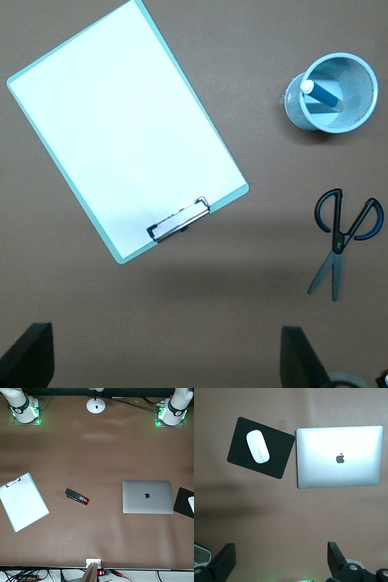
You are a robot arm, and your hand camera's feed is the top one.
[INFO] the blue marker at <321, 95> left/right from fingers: right 162 millimeters
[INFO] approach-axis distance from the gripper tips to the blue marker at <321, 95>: 312 millimeters
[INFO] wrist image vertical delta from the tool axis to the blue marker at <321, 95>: up 141 millimeters
